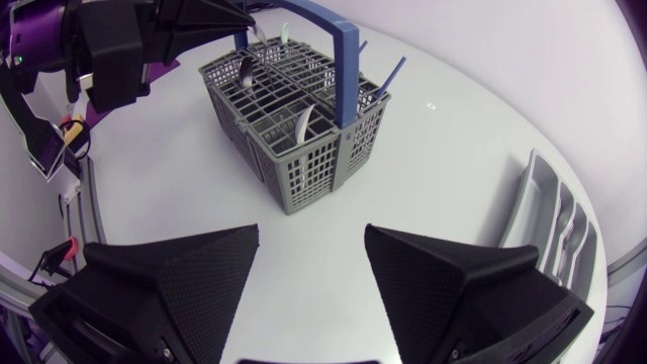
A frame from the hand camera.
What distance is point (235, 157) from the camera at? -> 0.332 metres, roughly.
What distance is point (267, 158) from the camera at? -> 0.197 metres, roughly.
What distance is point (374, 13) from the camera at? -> 0.617 metres, roughly.
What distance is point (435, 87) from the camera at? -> 0.458 metres, roughly.
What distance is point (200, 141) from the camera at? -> 0.353 metres, roughly.
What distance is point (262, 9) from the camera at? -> 0.798 metres, roughly.
